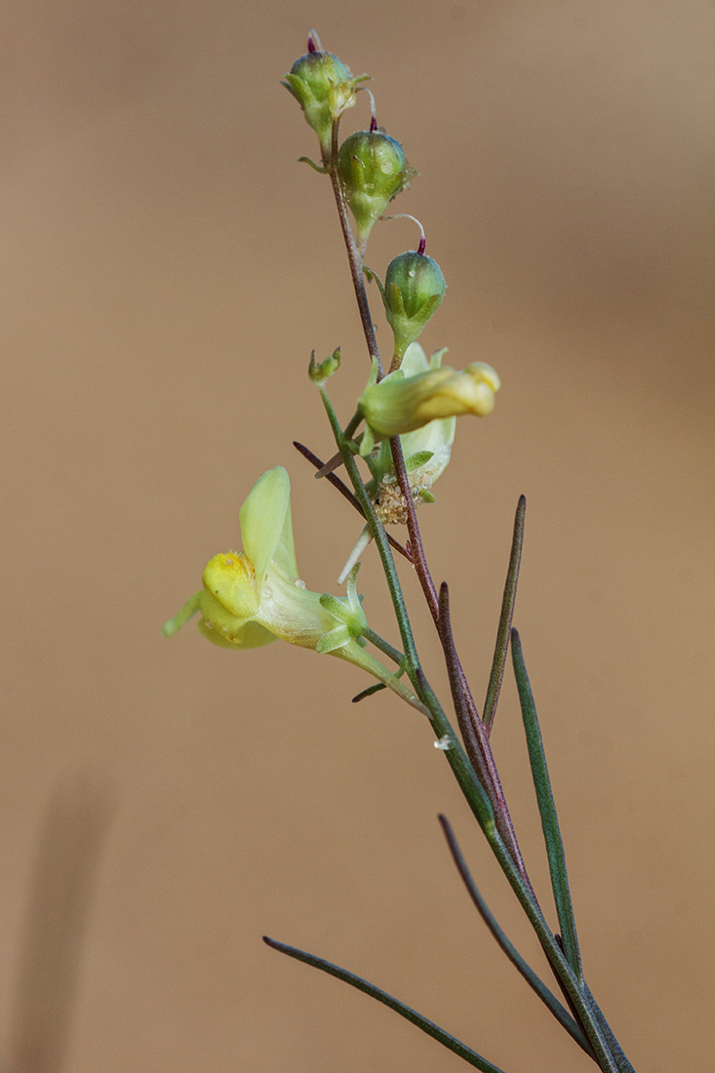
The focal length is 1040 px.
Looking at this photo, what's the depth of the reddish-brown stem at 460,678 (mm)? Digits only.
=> 65
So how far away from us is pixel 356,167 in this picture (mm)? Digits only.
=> 66
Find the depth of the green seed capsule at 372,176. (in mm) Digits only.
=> 66
